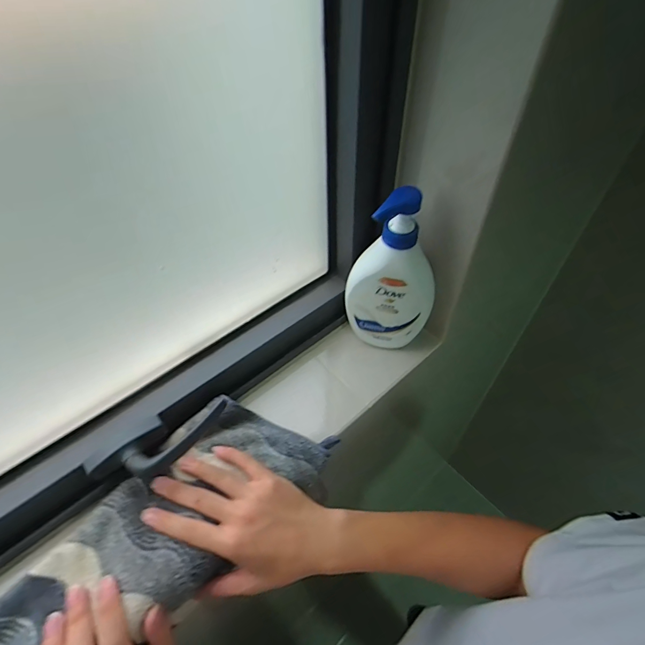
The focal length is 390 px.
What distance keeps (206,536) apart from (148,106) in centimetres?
55.7

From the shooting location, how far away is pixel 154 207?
1.945 ft

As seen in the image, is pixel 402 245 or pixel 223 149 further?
pixel 223 149

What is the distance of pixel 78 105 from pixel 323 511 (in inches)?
23.82

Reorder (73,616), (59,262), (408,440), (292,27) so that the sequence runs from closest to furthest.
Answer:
1. (73,616)
2. (292,27)
3. (59,262)
4. (408,440)

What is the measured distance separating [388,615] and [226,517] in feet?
3.827

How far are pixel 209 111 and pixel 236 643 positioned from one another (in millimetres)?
1422

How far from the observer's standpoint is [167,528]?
0.352 metres

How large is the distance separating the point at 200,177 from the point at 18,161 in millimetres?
232

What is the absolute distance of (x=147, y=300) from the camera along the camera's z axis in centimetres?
61.1

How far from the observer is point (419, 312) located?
442mm

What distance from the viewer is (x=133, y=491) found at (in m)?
0.372

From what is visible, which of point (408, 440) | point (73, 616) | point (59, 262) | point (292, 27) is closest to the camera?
point (73, 616)

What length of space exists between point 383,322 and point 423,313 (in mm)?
47

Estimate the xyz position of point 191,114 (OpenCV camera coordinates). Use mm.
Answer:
(-188, -297, 554)

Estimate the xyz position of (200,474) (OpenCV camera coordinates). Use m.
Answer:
(-0.122, 0.151, 0.385)

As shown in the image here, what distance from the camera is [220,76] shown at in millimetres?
528

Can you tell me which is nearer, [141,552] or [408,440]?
[141,552]

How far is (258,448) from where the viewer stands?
410 millimetres

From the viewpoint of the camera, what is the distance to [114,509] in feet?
1.178

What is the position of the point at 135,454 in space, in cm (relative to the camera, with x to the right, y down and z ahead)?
(-17.4, 12.3, 36.0)

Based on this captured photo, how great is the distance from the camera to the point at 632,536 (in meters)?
0.323

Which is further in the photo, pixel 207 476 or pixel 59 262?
pixel 59 262
